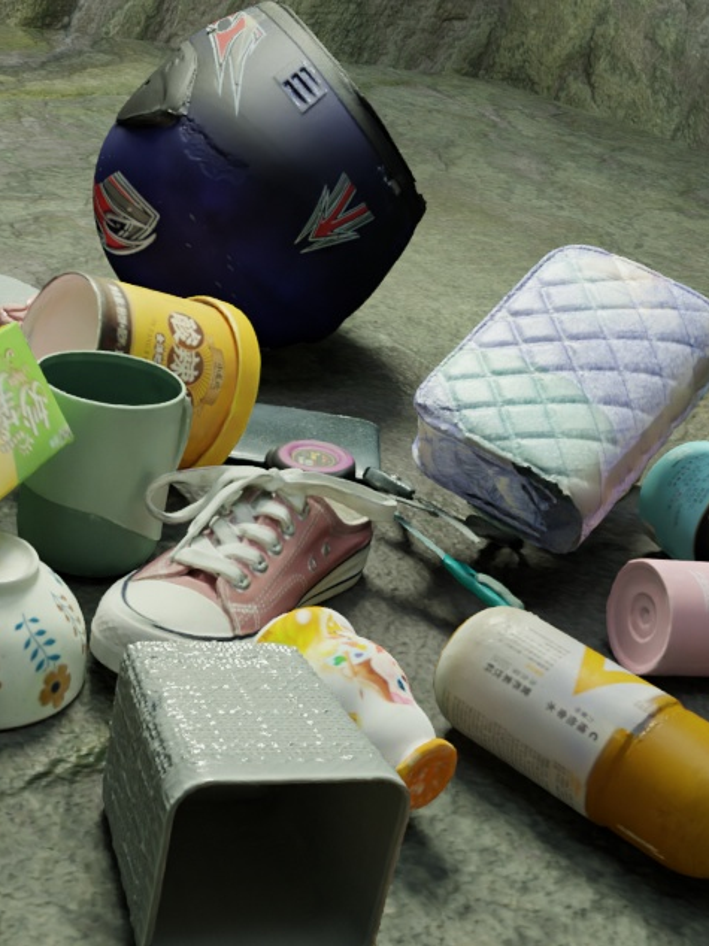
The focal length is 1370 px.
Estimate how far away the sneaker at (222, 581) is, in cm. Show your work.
Edge pixels: (112, 587), (392, 513)
Real size across the view ≈ 15.3 cm
Size in pixels = √((392 − 112)² + (587 − 513)²) = 290 px
Depth = focal length × real size ÷ size in pixels = 1370 × 15.3 ÷ 290 = 72.3 cm
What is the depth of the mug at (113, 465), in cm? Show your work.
Edge pixels: (102, 351), (102, 578)
Real size across the view ≈ 12.7 cm
Size in pixels = 578 − 351 = 227 px
Depth = focal length × real size ÷ size in pixels = 1370 × 12.7 ÷ 227 = 76.6 cm
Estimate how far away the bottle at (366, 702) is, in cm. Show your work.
Edge pixels: (285, 613), (445, 788)
Real size across the view ≈ 10.8 cm
Size in pixels = √((445 − 285)² + (788 − 613)²) = 237 px
Depth = focal length × real size ÷ size in pixels = 1370 × 10.8 ÷ 237 = 62.4 cm
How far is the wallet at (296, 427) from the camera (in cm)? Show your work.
Edge pixels: (240, 438), (381, 460)
Real size across the view ≈ 10.0 cm
Size in pixels = √((381 − 240)² + (460 − 438)²) = 143 px
Depth = focal length × real size ÷ size in pixels = 1370 × 10.0 ÷ 143 = 95.8 cm
